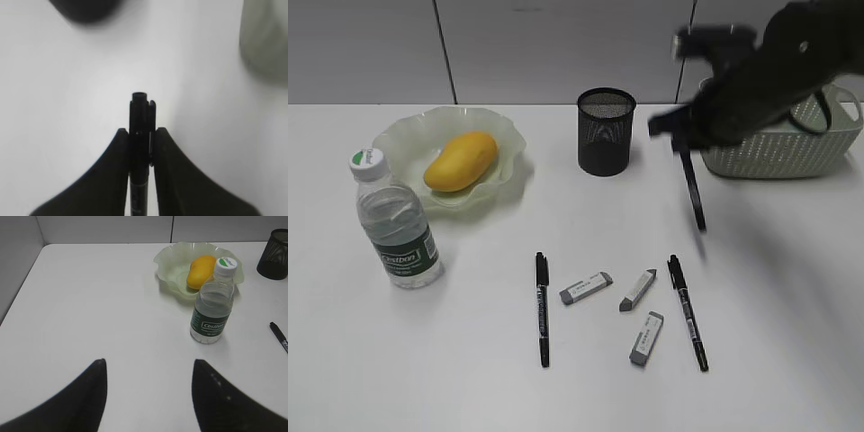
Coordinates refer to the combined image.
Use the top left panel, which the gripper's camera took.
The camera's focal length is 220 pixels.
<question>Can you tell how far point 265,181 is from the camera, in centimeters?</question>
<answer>23.4 cm.</answer>
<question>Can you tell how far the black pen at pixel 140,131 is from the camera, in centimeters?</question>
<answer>11.2 cm.</answer>
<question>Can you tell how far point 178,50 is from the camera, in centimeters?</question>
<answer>25.6 cm.</answer>
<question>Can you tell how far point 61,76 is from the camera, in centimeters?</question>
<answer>26.5 cm.</answer>
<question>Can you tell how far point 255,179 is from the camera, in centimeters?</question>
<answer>23.5 cm.</answer>
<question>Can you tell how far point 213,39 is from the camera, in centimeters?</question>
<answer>25.4 cm.</answer>
